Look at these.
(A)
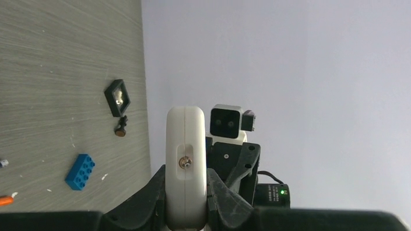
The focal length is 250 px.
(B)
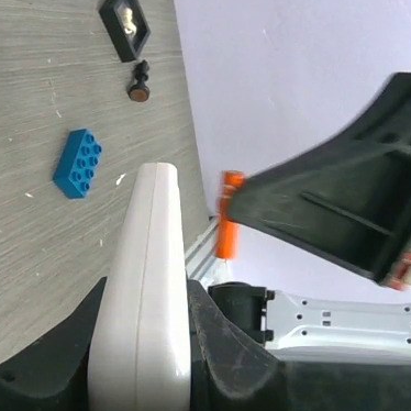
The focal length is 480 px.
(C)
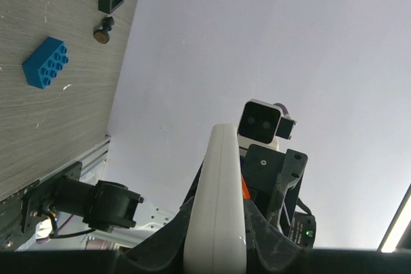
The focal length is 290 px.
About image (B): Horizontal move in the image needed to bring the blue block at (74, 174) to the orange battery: right.
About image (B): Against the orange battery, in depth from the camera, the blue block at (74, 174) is farther.
